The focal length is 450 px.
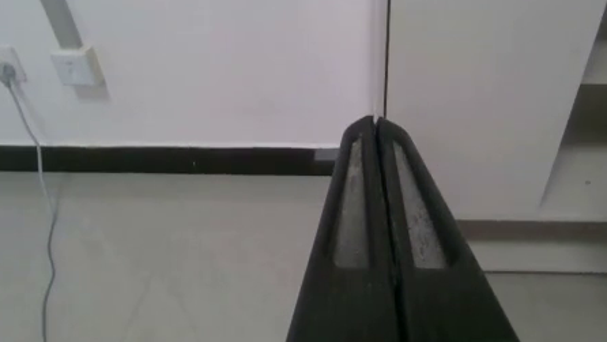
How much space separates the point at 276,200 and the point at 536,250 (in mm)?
562

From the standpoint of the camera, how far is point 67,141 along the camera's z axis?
1098 millimetres

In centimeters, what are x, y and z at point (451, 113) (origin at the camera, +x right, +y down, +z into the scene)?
(21.6, -8.4, 62.8)

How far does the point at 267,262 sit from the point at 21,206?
61.0cm

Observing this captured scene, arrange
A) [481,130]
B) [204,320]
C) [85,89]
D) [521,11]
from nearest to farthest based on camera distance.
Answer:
1. [521,11]
2. [481,130]
3. [204,320]
4. [85,89]

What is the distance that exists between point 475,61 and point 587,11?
5.79 inches

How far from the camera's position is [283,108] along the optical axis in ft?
3.226

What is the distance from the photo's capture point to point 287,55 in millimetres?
908

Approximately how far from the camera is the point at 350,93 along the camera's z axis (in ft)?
3.090

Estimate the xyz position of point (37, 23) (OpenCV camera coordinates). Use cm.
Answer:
(-54.0, -30.1, 92.7)

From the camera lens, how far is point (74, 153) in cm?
110.3

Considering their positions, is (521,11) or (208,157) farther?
(208,157)

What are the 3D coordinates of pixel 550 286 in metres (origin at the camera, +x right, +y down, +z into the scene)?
(0.481, 0.226, 0.831)

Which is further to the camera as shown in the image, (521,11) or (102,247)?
(102,247)

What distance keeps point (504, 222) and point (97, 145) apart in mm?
945

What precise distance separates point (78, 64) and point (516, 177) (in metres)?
0.879

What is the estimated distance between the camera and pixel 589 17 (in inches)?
20.57

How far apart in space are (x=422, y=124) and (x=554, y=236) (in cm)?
46.1

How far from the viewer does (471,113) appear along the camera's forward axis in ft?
2.051

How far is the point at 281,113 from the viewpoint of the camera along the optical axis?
991mm

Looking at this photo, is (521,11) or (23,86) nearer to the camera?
(521,11)

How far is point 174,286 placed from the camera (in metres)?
0.890

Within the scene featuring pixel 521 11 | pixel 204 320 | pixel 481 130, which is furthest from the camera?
pixel 204 320
